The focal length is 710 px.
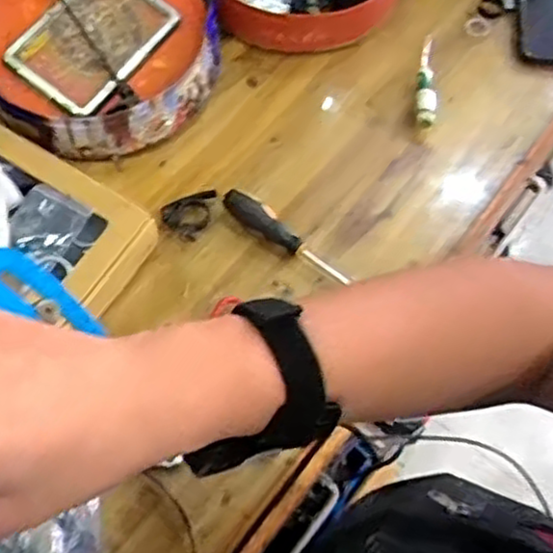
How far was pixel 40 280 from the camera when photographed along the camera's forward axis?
37.0cm

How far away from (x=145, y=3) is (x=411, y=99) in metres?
0.35

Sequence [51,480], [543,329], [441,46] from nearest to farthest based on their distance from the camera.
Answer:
[51,480] < [543,329] < [441,46]

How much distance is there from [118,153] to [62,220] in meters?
0.14

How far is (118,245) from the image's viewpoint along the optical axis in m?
0.77

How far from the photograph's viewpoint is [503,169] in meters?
0.91

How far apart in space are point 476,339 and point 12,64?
24.79 inches

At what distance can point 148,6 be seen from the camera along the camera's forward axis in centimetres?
84.0

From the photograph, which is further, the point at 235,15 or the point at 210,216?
the point at 235,15

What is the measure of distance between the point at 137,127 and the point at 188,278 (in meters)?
0.18

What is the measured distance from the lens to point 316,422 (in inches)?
13.41

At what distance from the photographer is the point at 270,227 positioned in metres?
0.79

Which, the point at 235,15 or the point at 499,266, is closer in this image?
the point at 499,266

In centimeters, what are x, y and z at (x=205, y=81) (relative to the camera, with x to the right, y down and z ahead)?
(-8.5, -23.6, 84.6)

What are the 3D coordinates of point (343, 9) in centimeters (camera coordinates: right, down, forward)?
(8.9, -35.6, 94.0)

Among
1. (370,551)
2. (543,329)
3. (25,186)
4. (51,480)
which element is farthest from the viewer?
(25,186)

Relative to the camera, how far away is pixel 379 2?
37.05 inches

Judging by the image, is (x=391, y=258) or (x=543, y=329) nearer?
(x=543, y=329)

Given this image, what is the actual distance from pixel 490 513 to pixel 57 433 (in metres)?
0.32

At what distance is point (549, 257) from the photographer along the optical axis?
1859 mm

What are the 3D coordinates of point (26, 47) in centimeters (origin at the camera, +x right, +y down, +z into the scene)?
(-28.8, -26.4, 78.4)

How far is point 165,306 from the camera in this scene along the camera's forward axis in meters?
0.80

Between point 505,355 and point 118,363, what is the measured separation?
0.624 feet
